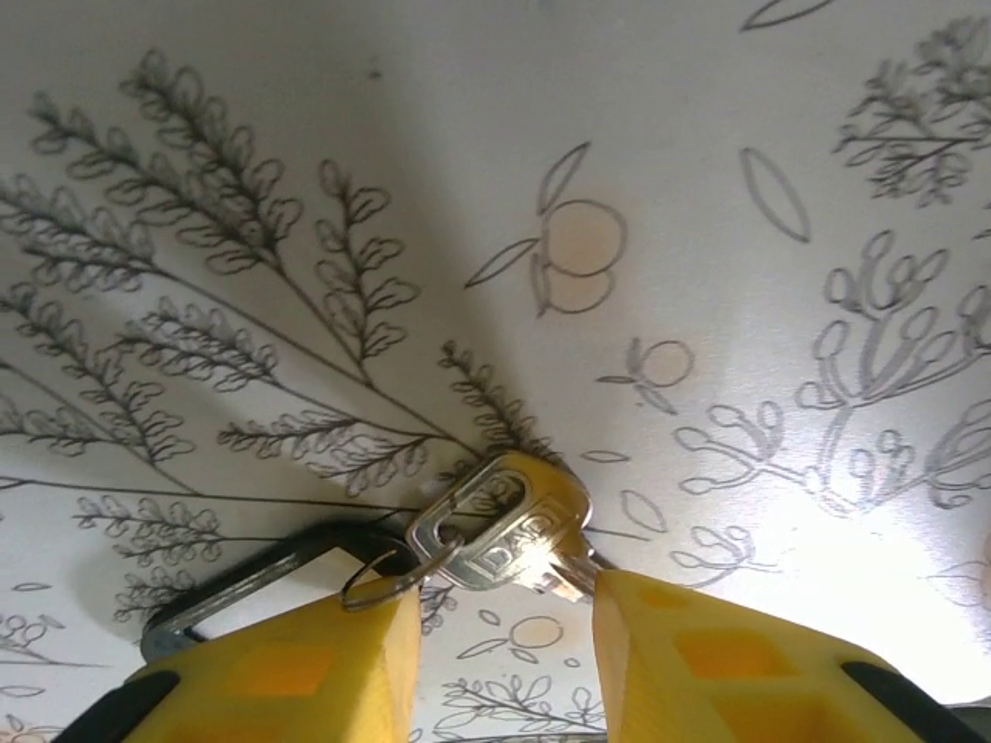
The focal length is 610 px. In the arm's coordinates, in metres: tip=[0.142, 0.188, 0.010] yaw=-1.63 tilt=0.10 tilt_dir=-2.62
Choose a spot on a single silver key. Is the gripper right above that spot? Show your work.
Single silver key: at (504, 523)
Going straight down, the gripper lands at: (506, 590)
Offset right in the image ≈ 0.000 m
Offset up in the image ≈ 0.017 m
Image right, in the arm's axes = (cos(yaw), sin(yaw)) = (cos(-1.63), sin(-1.63)) = (-0.059, -0.998)
Image up, in the arm's axes = (-sin(yaw), cos(yaw)) = (0.998, -0.059)
Move = offset right × image right + offset up × image up = 0.000 × (-0.059, -0.998) + 0.017 × (0.998, -0.059) = (0.017, -0.001) m
New position = tip + move = (0.142, 0.188) + (0.017, -0.001) = (0.159, 0.187) m
Length of the move = √(0.017² + (-0.001)²) = 0.017 m
Lined up (within 0.02 m)? 0.017 < 0.02, so yes
